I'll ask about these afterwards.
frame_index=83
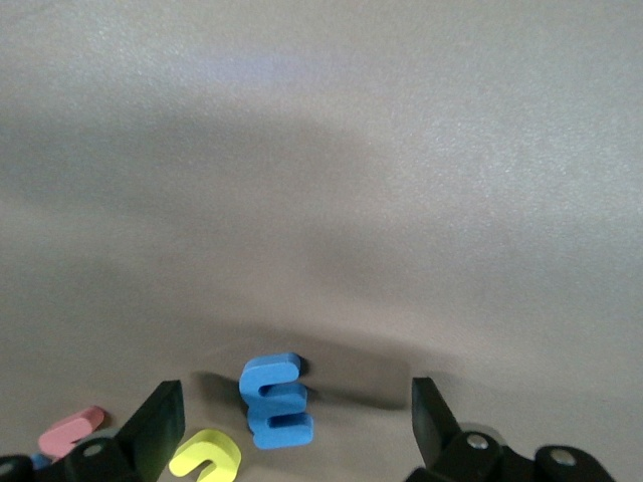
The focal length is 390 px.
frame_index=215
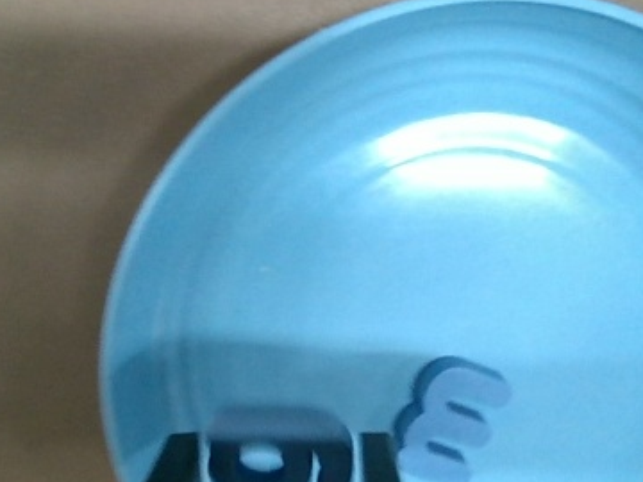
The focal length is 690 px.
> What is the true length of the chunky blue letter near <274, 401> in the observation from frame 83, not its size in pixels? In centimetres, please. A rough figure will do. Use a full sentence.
The span of the chunky blue letter near <274, 401> in the observation from frame 83 along its longest direction is 4 centimeters.
